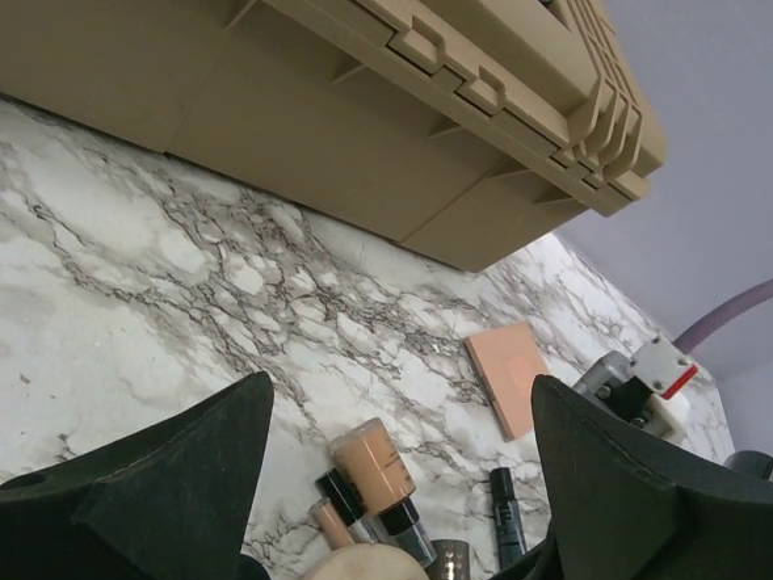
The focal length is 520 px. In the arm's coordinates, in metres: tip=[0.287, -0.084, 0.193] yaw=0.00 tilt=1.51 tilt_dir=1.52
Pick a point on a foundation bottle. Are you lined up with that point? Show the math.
Foundation bottle: pixel (365, 453)
Spot straight below the gripper: (174, 513)
Gap right in the image ≈ 0.091 m
Gap up in the image ≈ 0.046 m
Image right, in the arm's axes = (cos(yaw), sin(yaw)) = (cos(0.00), sin(0.00)) = (1.000, 0.000)
Image up, in the arm's axes = (-sin(yaw), cos(yaw)) = (0.000, 1.000)
Move = gap right * image right + gap up * image up = 0.091 * (1.000, 0.000) + 0.046 * (0.000, 1.000) = (0.091, 0.046) m
Target = tip + move = (0.287, -0.084) + (0.091, 0.046) = (0.378, -0.038) m
Distance to move = sqrt(0.091^2 + 0.046^2) = 0.102 m
Lined up (within 0.02 m)? 0.102 >= 0.02, so no
